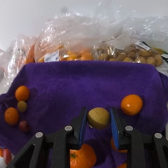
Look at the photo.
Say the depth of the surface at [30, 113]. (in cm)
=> 17.9 cm.
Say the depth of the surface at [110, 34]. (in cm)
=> 18.4 cm.
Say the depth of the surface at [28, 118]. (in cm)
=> 17.3 cm.
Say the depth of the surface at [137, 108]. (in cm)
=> 11.7 cm.
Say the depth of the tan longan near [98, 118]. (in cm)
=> 10.1 cm.
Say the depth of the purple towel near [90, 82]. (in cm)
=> 19.0 cm.
